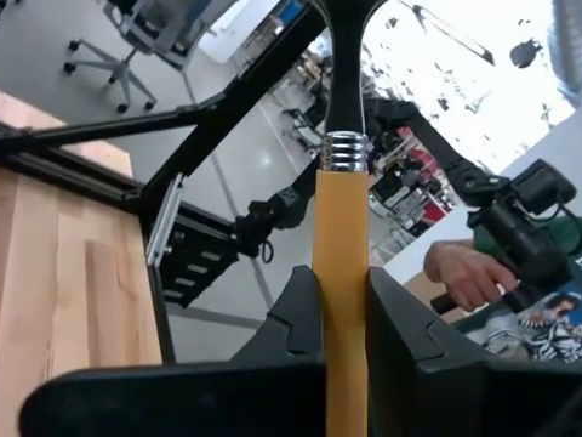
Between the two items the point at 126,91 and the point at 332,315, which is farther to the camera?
the point at 126,91

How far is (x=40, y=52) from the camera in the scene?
8.866ft

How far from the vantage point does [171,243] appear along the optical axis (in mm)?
760

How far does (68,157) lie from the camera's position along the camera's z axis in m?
0.637

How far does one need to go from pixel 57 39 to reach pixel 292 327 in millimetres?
3644

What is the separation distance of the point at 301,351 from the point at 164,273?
2.544 feet

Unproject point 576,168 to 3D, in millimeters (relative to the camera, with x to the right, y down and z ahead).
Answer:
(2565, -453, 3340)

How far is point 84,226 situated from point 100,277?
93 mm

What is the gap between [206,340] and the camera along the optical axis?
1.859 metres

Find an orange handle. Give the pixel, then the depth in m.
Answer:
(341, 267), 0.100 m

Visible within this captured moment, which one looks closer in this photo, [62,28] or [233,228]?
[233,228]

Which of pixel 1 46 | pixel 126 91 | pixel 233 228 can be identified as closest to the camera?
pixel 233 228

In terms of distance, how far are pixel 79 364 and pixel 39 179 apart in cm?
29.4

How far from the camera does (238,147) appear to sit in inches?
163.56

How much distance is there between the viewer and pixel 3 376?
0.382 meters

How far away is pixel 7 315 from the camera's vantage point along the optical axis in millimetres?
425

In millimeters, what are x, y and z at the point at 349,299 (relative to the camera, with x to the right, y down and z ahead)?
(15, 21, 100)

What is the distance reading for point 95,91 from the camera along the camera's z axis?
2.836m
